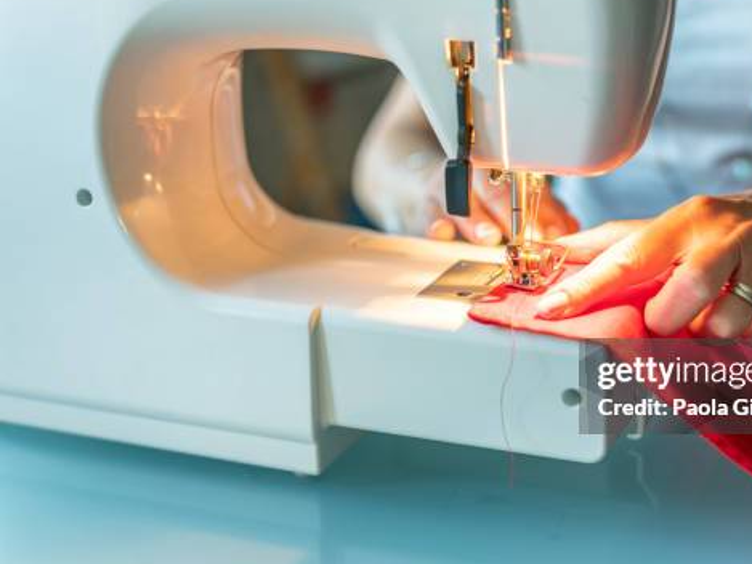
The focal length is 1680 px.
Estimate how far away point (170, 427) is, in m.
0.716
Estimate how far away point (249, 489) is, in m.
0.706
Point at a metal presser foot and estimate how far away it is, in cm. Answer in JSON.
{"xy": [523, 244], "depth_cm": 69.9}
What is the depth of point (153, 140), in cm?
73.0
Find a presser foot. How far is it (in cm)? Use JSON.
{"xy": [533, 265], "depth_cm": 70.3}
